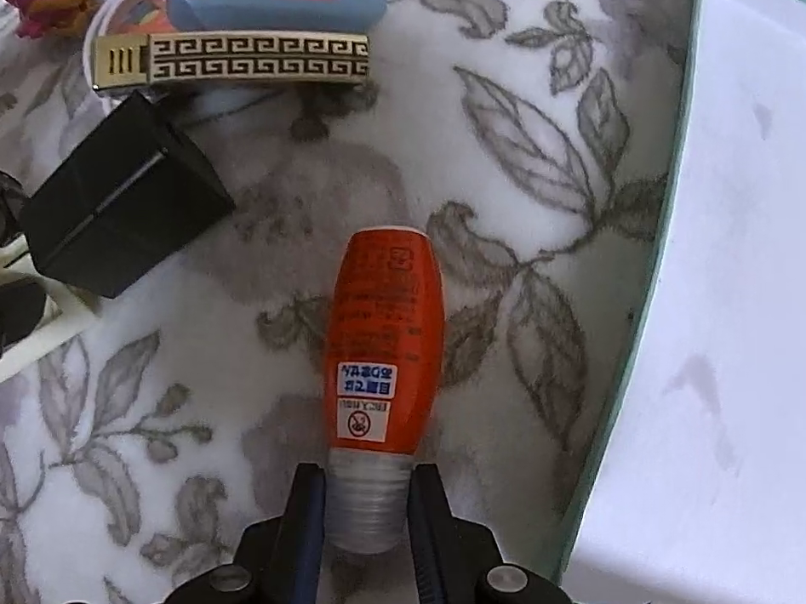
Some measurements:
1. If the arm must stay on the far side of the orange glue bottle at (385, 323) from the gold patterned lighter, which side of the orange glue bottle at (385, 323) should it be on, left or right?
right
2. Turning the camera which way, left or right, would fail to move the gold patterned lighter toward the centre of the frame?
right
